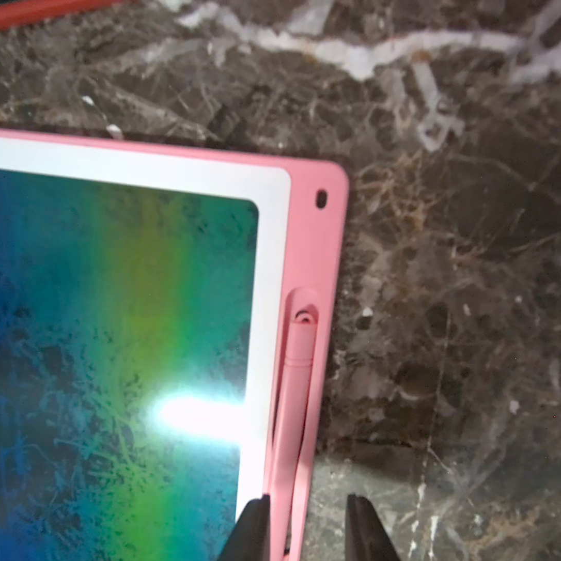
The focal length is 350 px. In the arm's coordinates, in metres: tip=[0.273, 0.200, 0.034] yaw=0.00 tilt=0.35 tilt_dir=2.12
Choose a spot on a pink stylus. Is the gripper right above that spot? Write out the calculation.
Pink stylus: at (300, 343)
Spot straight below the gripper: (318, 468)
Gap right in the picture ≈ -0.005 m
Gap up in the picture ≈ 0.041 m
Picture right, in the arm's axes = (cos(yaw), sin(yaw)) = (cos(0.00), sin(0.00)) = (1.000, 0.000)
Picture up, in the arm's axes = (-sin(yaw), cos(yaw)) = (0.000, 1.000)
Move = gap right × picture right + gap up × picture up = -0.005 × (1.000, 0.000) + 0.041 × (0.000, 1.000) = (-0.005, 0.041) m
New position = tip + move = (0.273, 0.200) + (-0.005, 0.041) = (0.268, 0.241) m
Distance to move = √((-0.005)² + 0.041²) = 0.041 m
Lined up (within 0.02 m)? 0.041 ≥ 0.02, so no
